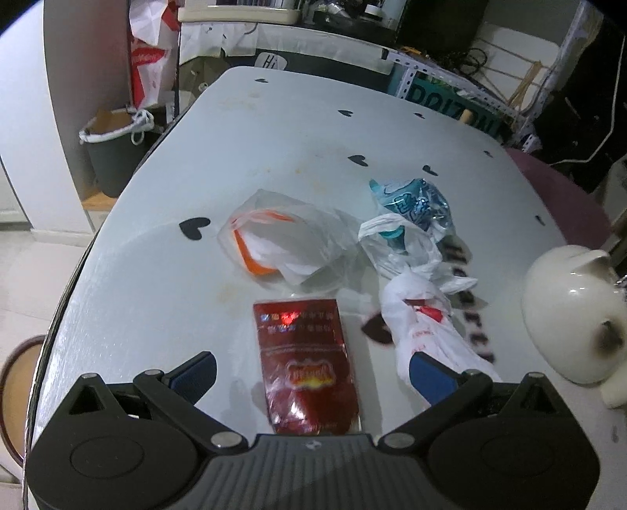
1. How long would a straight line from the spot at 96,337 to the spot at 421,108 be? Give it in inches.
roughly 28.6 inches
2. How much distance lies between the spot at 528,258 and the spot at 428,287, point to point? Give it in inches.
About 9.9 inches, straight-line.
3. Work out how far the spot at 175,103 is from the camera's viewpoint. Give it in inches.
Roughly 26.4 inches from the viewpoint.
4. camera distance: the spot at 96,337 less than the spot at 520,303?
yes
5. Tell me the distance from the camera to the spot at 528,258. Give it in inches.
12.5 inches, roughly.
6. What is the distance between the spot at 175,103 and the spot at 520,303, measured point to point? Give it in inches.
It comes to 37.1 inches.
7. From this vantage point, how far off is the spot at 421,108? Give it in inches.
Looks like 22.0 inches.
